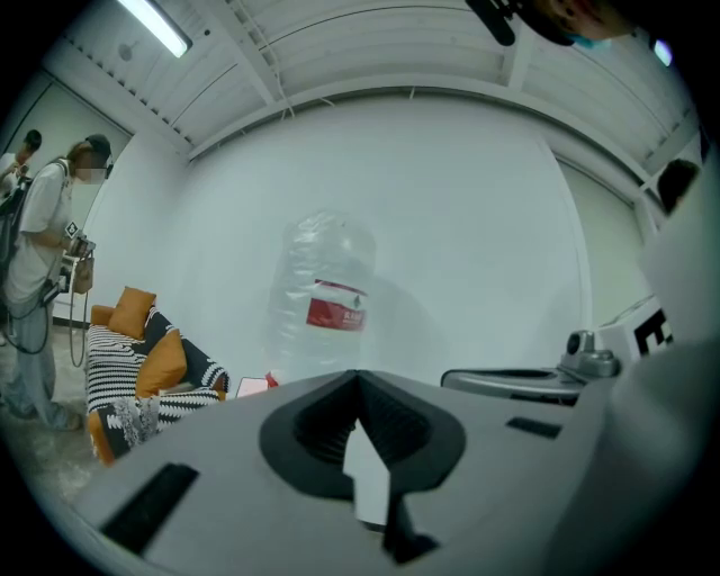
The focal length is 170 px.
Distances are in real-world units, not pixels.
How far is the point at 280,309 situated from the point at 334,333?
0.440ft

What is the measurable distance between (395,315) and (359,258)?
265 mm

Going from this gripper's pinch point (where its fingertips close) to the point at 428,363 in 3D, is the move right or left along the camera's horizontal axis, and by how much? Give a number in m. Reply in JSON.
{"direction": "right", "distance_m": 0.225}

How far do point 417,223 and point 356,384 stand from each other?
66.2 centimetres

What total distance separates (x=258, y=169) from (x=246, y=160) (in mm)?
320

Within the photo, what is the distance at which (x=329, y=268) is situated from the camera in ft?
1.212

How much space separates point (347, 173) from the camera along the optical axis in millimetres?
773

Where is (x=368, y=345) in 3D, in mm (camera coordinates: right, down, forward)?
(33, 204, 580)

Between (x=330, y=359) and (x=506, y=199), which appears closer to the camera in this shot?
(x=330, y=359)

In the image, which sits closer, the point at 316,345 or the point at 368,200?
the point at 316,345

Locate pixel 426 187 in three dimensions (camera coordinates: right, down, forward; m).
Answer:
(0.297, -0.444, 0.651)

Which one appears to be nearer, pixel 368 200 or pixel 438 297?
pixel 438 297

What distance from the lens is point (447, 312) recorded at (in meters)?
0.542

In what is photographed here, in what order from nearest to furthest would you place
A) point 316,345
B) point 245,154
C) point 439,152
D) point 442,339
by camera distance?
point 316,345
point 442,339
point 439,152
point 245,154

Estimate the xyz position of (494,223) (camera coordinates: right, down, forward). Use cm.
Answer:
(54.6, -26.3, 55.3)

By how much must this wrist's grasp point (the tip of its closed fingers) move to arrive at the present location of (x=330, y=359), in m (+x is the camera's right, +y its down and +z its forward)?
(-0.074, 0.110, 0.259)

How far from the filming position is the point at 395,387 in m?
0.081

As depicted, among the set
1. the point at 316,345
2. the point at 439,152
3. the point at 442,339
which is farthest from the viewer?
the point at 439,152

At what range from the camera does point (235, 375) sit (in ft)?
2.292

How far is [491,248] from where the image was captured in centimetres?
54.2

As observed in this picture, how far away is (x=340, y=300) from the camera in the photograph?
1.214 ft

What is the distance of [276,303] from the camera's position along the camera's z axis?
377 mm

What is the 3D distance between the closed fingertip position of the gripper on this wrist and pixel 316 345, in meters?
0.273

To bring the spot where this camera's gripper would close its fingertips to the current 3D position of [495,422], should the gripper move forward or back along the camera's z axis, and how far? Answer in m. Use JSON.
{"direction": "back", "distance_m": 0.068}

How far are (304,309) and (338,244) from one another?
16.6 centimetres

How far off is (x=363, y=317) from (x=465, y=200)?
64.1 centimetres

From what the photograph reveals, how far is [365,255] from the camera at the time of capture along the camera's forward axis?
0.447 metres
